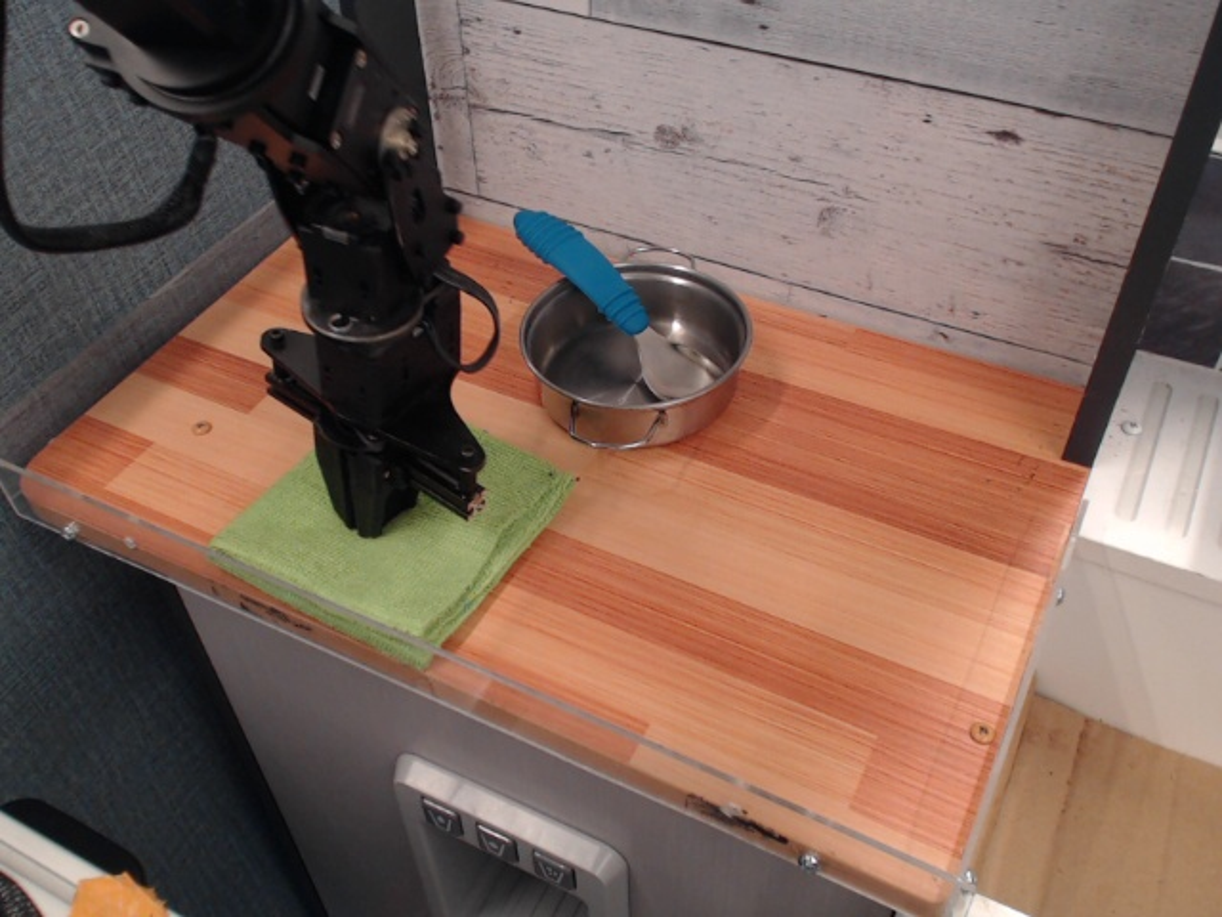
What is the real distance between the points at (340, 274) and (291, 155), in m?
0.06
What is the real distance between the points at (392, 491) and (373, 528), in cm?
3.2
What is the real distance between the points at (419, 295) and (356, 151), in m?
0.08
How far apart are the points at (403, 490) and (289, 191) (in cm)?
12.1
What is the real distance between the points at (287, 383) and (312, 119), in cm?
16.0
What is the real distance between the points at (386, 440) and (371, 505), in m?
0.03
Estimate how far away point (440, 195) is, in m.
0.37
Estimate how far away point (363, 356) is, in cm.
38.5
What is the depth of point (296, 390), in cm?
44.2
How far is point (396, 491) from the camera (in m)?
0.43
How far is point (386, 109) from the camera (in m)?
0.32
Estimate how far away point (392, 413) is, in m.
0.41
